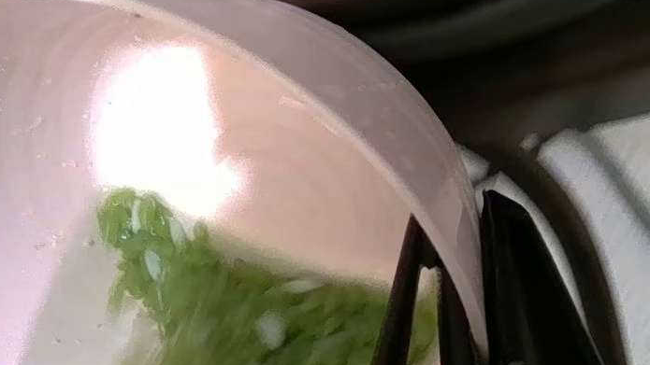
camera-to-point at <91, 260> distance: 18.5 cm
direct distance the point at <105, 332>–the point at <36, 276>: 2.4 cm
more distant: the point at <36, 276> or the point at <600, 217>: the point at <600, 217>
the point at <10, 146> distance from lens: 16.9 cm
the point at <105, 332> distance to camera: 18.5 cm
Euclidean the point at <128, 301>–the point at <600, 217>: 27.3 cm
distance from camera to the point at <106, 148>: 17.8 cm
